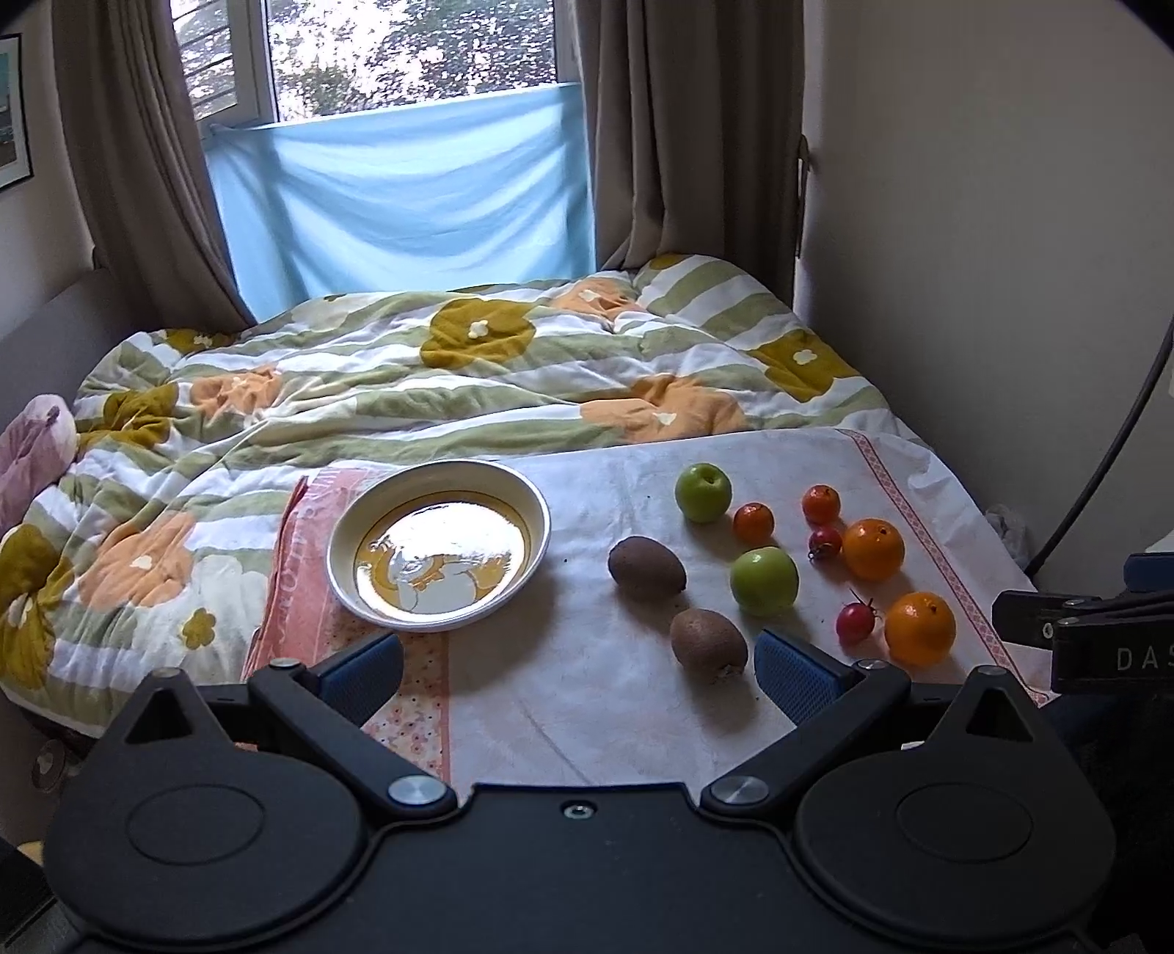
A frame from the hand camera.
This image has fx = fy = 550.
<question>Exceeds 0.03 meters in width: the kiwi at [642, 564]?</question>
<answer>Yep</answer>
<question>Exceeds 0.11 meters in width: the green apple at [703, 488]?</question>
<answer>Nope</answer>
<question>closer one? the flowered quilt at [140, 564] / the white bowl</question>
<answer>The white bowl</answer>
